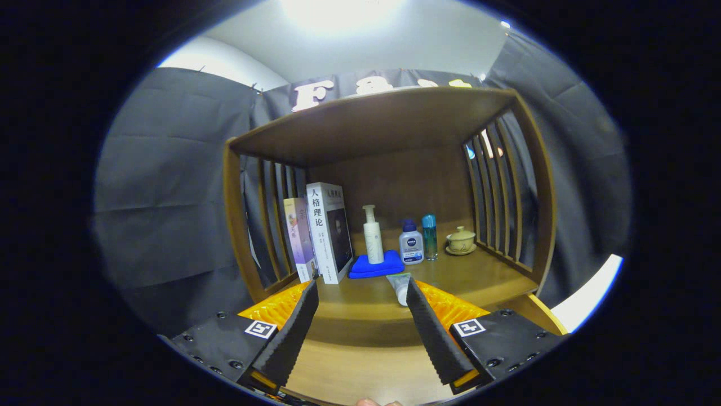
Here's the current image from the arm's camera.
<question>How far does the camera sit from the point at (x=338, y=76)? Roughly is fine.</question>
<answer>about 39 in</answer>
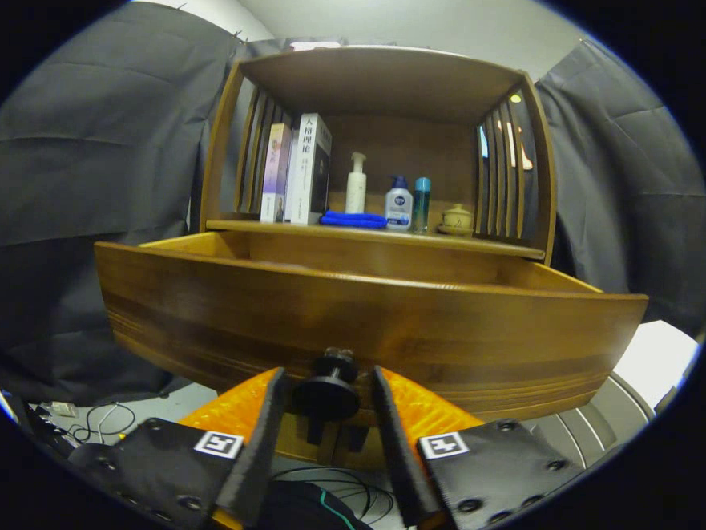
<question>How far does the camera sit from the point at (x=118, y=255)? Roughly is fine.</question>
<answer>about 6 in</answer>
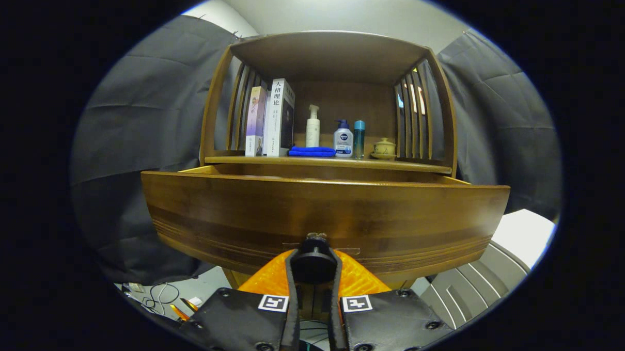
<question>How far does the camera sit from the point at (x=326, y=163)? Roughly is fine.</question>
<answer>about 12 in</answer>
